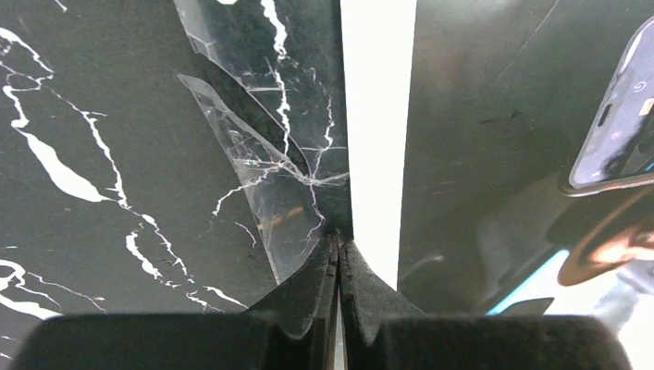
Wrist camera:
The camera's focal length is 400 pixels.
Q: Can you tell how far the point at 66,308 is from the camera? (Unit: millimeters) Tell me briefly.
A: Close to 158 millimetres.
Q: What distance separates the point at 523,45 from the camera? (Unit: millimeters) Answer in a sentence.
A: It's 99 millimetres away.
Q: From where this photo was taken, how far away is the point at 550,166? (Unit: millimeters) Tell me briefly.
A: Around 131 millimetres.
